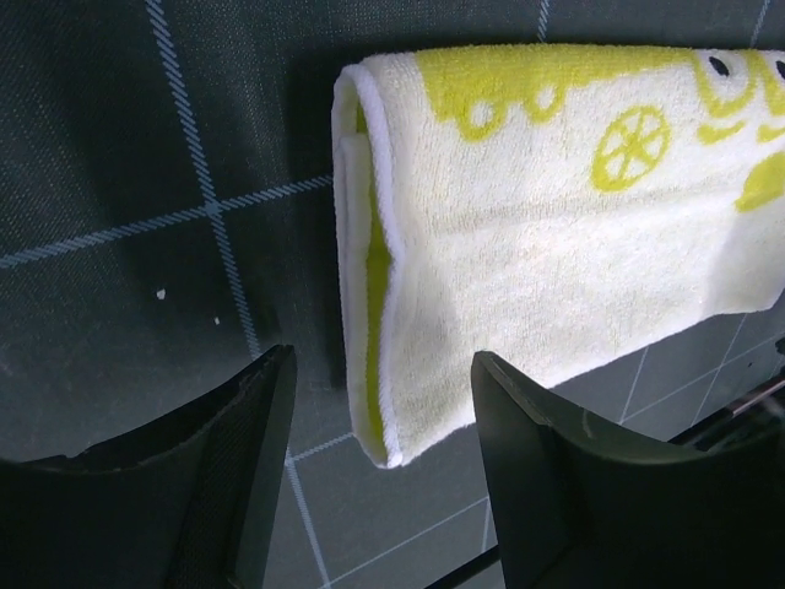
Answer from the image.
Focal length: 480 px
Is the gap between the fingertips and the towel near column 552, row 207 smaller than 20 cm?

yep

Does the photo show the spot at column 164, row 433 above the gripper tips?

nope

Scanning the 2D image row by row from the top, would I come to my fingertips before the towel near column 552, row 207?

nope

